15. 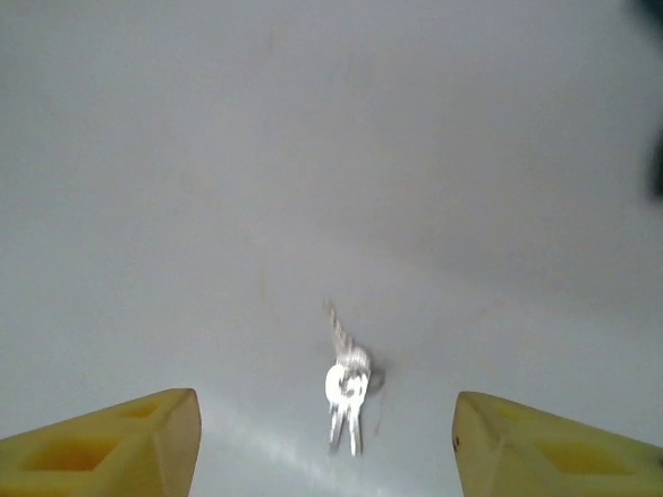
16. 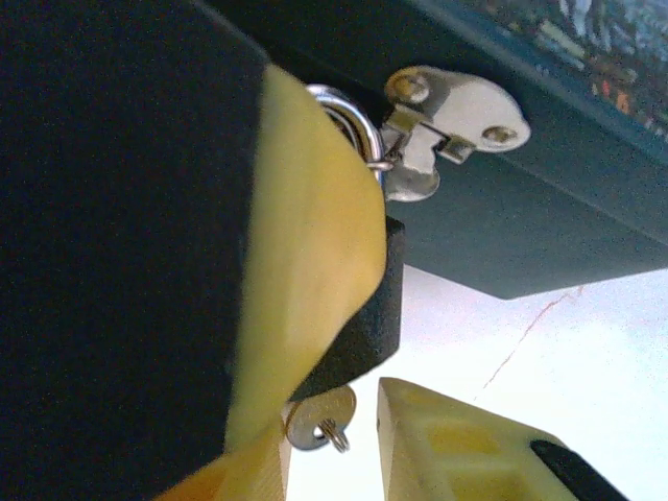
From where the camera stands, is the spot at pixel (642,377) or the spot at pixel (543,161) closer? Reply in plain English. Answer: the spot at pixel (543,161)
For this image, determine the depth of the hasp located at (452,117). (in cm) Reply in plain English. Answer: Roughly 7.3 cm.
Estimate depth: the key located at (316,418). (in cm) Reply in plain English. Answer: Depth: 8.5 cm.
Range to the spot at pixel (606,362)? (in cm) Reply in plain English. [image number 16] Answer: Roughly 22.0 cm.
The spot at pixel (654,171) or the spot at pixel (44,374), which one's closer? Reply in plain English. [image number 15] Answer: The spot at pixel (654,171) is closer to the camera.
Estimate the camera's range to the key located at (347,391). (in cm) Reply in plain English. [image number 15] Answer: 20.1 cm from the camera.
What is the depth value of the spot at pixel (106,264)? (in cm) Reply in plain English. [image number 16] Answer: About 2.7 cm from the camera.
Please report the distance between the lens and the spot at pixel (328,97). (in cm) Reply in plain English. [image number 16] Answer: About 7.6 cm from the camera.
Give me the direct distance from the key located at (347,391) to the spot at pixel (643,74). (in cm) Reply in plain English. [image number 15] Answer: roughly 18.0 cm
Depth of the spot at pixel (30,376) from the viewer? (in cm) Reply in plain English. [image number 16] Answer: Estimated at 2.6 cm.
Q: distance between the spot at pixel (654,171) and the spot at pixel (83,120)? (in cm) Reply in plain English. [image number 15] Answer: Approximately 28.1 cm.
